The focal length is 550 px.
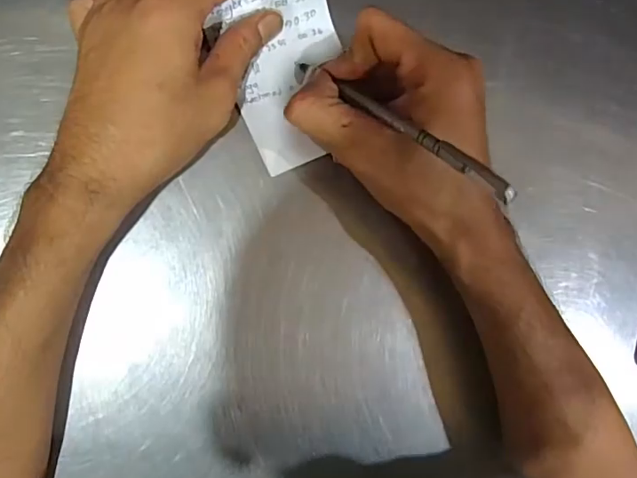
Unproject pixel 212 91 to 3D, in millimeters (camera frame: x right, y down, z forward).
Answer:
(-49, -72, 254)

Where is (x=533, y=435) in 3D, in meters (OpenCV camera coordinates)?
(0.138, 0.119, 0.312)

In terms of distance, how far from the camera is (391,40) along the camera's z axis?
25.3cm

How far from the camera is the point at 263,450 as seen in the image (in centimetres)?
31.5

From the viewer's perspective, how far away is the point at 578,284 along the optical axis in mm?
376

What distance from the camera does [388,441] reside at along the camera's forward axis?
1.105 ft

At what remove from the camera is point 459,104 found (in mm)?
256

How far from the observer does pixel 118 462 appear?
11.34 inches

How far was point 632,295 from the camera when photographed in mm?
389

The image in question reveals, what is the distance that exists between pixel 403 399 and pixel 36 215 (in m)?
0.24

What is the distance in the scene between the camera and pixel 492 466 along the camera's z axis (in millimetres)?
368

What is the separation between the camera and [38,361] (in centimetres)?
23.2

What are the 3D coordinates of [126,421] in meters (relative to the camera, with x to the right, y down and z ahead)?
(-0.112, 0.103, 0.291)
